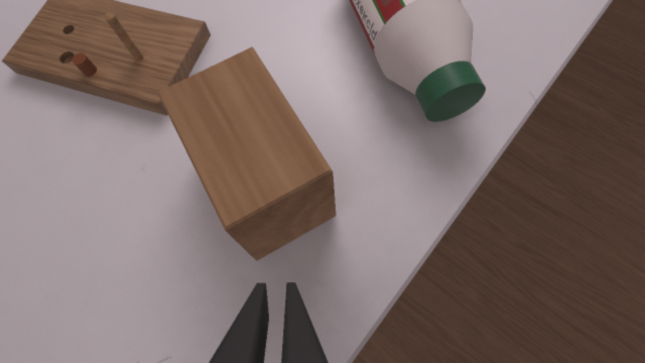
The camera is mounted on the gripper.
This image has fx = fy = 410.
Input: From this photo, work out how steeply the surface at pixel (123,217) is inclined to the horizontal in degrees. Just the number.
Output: 0
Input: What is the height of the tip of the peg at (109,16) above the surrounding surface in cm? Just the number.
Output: 3
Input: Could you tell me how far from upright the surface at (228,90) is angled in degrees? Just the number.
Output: 90
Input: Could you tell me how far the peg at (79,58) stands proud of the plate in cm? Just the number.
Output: 1
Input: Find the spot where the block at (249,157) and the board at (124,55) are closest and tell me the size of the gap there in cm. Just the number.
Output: 3
